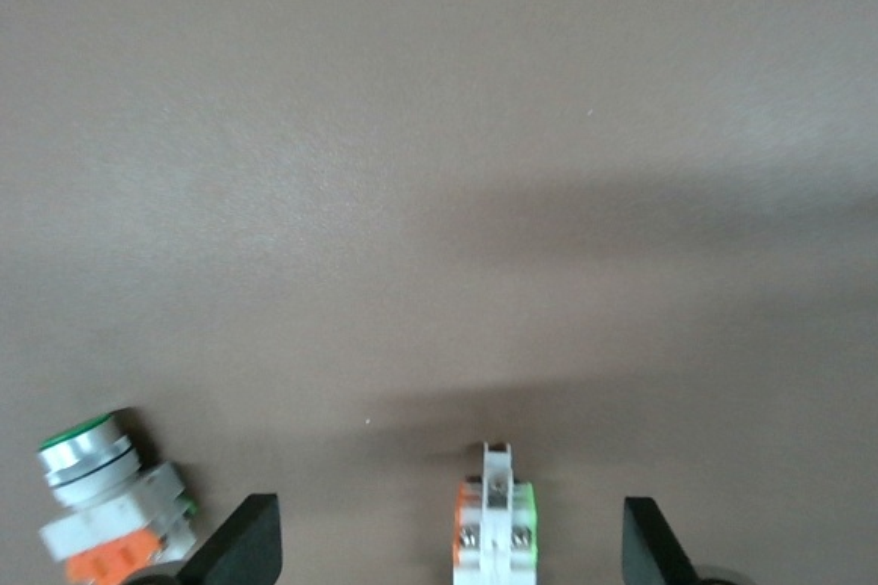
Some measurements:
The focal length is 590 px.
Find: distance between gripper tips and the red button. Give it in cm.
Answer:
5.4
